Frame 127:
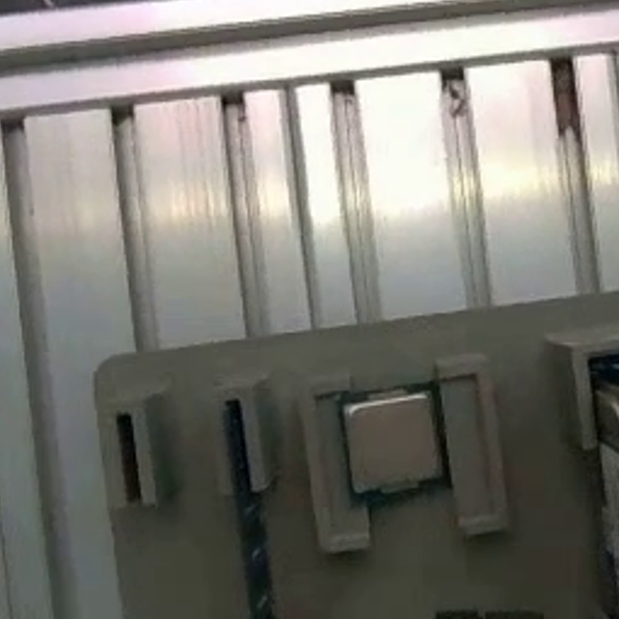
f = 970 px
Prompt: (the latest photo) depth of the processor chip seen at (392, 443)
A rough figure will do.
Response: 13 inches

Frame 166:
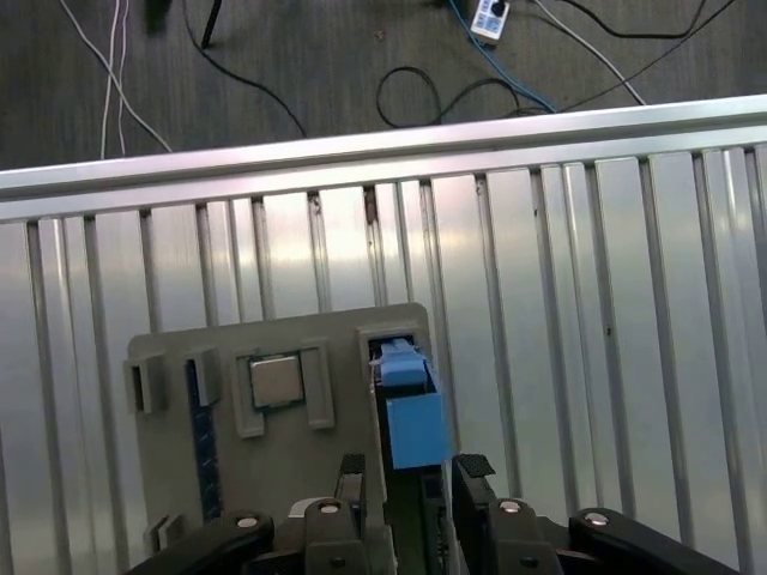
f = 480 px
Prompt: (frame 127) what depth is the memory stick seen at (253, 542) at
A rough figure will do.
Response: 13 inches

